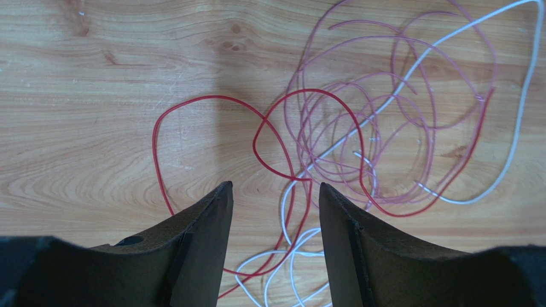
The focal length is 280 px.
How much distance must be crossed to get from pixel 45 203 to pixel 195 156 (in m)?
0.109

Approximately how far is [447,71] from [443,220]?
0.430ft

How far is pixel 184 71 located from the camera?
176 millimetres

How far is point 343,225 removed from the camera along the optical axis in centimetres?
9.5

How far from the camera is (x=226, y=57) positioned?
0.176 metres

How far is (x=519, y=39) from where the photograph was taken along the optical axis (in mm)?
200

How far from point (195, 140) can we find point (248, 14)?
88mm

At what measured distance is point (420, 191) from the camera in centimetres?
23.2

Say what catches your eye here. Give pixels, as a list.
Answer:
- thin white wire (399, 88)
- thin red wire (204, 97)

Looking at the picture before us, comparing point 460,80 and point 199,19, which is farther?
point 460,80

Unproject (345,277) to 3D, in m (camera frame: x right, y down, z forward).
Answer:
(0.023, 0.041, 0.093)

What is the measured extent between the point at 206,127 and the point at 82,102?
0.077 metres

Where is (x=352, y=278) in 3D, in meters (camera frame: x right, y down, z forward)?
(0.023, 0.038, 0.085)

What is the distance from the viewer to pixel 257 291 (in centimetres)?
24.4

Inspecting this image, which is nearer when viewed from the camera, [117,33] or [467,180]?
[117,33]

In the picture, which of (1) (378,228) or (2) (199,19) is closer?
(1) (378,228)

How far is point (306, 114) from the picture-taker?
0.196 meters

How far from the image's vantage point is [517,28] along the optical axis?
0.197 metres
